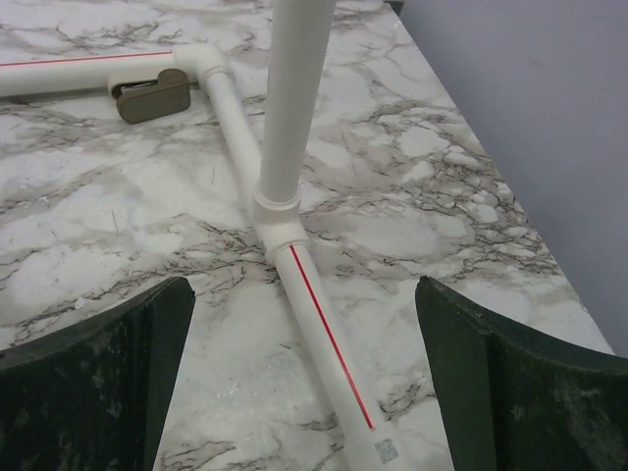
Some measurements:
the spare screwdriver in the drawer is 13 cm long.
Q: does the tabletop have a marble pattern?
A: yes, it has a marble pattern.
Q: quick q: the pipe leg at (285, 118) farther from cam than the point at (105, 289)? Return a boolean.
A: False
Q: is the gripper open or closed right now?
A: the gripper is open.
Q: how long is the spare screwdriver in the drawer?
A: the spare screwdriver is 13 cm long.
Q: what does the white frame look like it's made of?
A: white plastic pipe
